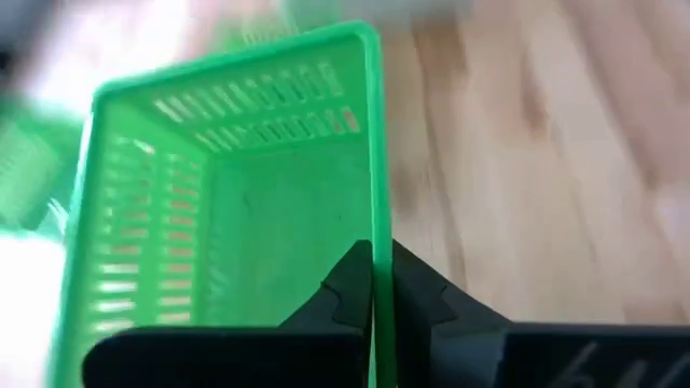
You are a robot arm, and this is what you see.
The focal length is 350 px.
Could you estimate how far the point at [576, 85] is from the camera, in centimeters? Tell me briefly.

From the viewpoint of this photo, the point at [576, 85] is 27.0 centimeters away.

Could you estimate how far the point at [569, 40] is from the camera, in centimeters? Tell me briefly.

From the viewpoint of this photo, the point at [569, 40] is 28.9 centimeters away.

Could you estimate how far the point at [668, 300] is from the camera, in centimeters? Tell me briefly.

From the viewpoint of this photo, the point at [668, 300] is 20.3 centimeters away.

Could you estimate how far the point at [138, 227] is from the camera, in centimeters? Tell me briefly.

From the viewpoint of this photo, the point at [138, 227] is 15.7 centimeters away.

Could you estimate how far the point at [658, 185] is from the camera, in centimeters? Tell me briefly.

From the viewpoint of this photo, the point at [658, 185] is 22.9 centimeters away.

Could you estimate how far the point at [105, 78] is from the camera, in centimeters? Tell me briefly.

From the viewpoint of this photo, the point at [105, 78] is 39.2 centimeters away.

